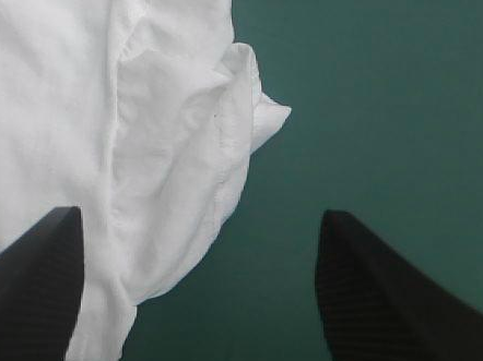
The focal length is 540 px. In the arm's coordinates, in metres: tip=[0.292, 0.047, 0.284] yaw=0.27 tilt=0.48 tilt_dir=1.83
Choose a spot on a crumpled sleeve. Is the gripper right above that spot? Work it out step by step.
Crumpled sleeve: at (197, 109)
Going straight down, the gripper lands at: (192, 199)
Gap right in the picture ≈ 0.002 m
Gap up in the picture ≈ 0.051 m
Picture right, in the arm's axes = (cos(yaw), sin(yaw)) = (cos(0.27), sin(0.27)) = (0.964, 0.267)
Picture up, in the arm's axes = (-sin(yaw), cos(yaw)) = (-0.267, 0.964)
Move = gap right × picture right + gap up × picture up = 0.002 × (0.964, 0.267) + 0.051 × (-0.267, 0.964) = (-0.012, 0.050) m
Goal = tip + move = (0.292, 0.047) + (-0.012, 0.050) = (0.280, 0.097) m
Length of the move = √((-0.012)² + 0.050²) = 0.051 m
Lined up (within 0.02 m)? 0.051 ≥ 0.02, so no
